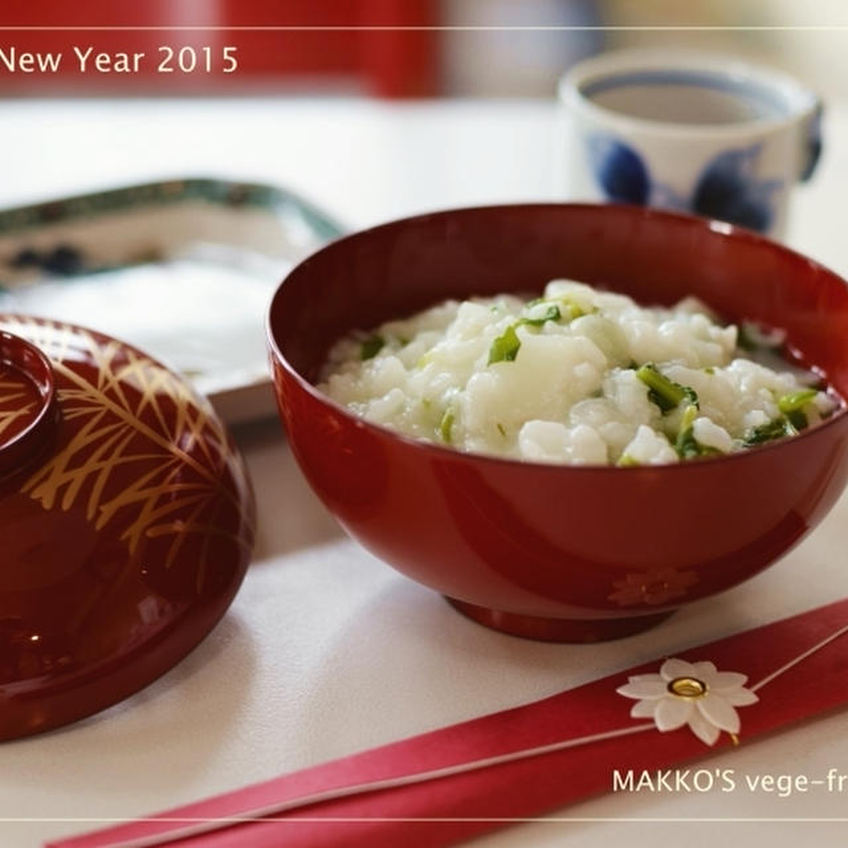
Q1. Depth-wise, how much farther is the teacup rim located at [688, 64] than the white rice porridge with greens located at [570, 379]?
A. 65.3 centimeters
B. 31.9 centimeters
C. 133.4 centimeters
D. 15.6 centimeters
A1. D

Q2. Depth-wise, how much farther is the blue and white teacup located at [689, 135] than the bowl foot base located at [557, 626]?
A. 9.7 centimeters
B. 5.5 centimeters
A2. A

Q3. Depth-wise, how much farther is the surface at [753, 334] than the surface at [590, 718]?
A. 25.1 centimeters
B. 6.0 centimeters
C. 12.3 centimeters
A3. B

